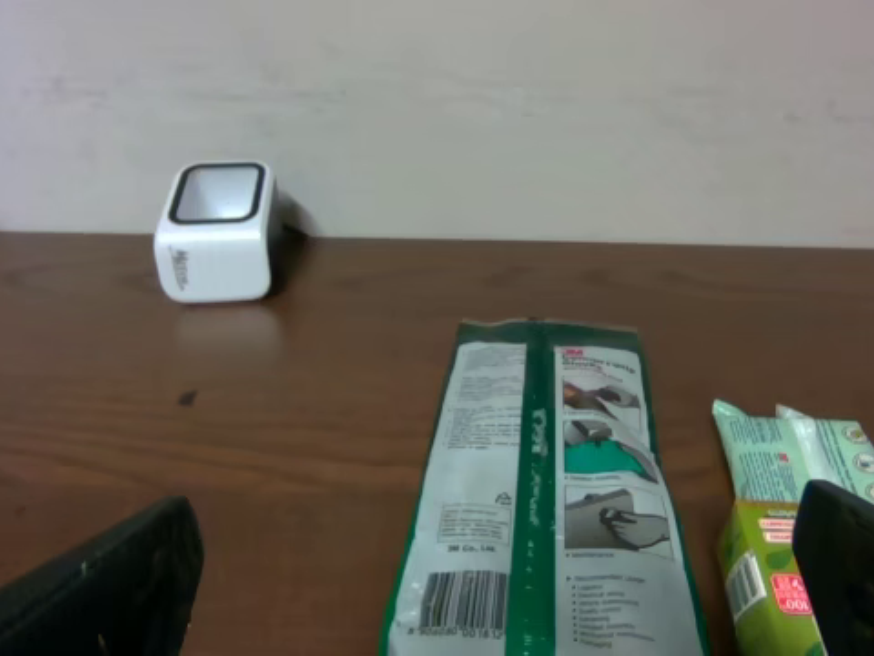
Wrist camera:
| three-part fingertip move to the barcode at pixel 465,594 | left: 10 mm, then down: 140 mm, then forward: 111 mm |
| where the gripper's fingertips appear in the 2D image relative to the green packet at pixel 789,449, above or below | below |
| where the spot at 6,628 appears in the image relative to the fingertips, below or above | below |
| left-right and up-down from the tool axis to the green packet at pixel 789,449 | right: 163 mm, then down: 123 mm |
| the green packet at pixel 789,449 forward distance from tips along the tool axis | 192 mm |
